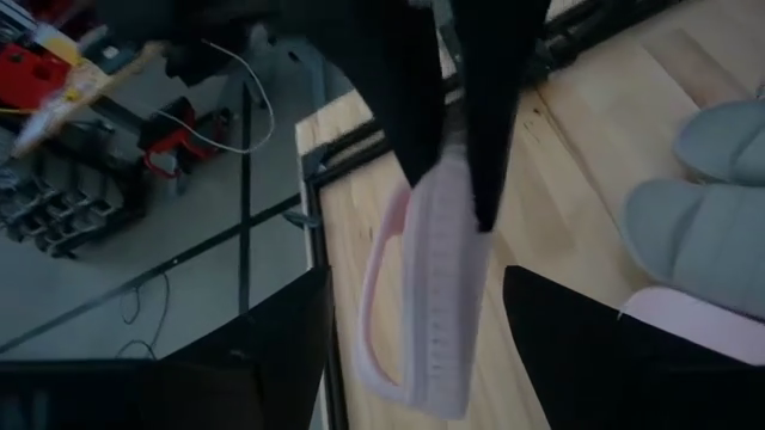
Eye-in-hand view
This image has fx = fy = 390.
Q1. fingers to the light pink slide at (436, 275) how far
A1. 0.2 in

